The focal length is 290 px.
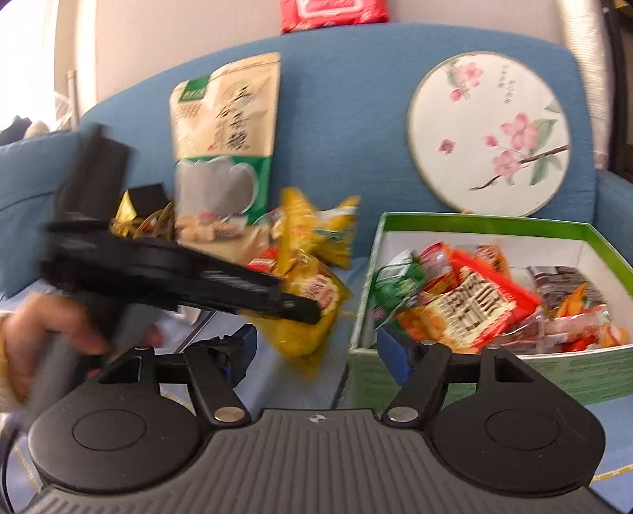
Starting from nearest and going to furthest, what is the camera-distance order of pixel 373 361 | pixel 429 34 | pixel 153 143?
pixel 373 361 → pixel 429 34 → pixel 153 143

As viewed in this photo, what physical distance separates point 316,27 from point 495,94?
26.8cm

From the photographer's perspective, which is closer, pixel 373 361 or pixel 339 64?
pixel 373 361

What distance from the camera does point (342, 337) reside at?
0.847ft

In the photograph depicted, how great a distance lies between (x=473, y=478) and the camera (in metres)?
0.035

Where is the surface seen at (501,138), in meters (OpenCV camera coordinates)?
(0.204, -0.135, 0.265)

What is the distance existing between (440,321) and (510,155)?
0.723 ft

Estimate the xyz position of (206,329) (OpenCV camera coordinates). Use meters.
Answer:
(-0.112, 0.070, 0.274)

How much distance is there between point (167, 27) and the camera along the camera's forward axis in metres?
0.429

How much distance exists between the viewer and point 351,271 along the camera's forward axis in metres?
0.340

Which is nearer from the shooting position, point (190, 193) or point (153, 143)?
point (190, 193)

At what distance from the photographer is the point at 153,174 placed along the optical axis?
45.3cm

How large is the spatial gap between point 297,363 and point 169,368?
171 mm

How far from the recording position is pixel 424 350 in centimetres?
9.1

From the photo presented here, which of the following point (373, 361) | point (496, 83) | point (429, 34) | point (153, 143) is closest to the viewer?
point (373, 361)

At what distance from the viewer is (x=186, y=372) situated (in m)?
0.077

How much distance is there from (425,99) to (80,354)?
14.89 inches

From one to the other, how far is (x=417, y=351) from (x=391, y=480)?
5.9 cm

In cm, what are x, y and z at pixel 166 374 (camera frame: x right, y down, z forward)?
(-4.6, 3.5, 7.6)

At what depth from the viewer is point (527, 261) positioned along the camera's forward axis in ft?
0.972

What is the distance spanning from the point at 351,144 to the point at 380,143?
36 millimetres

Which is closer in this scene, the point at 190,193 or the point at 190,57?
the point at 190,193

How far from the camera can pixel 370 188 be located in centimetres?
34.9
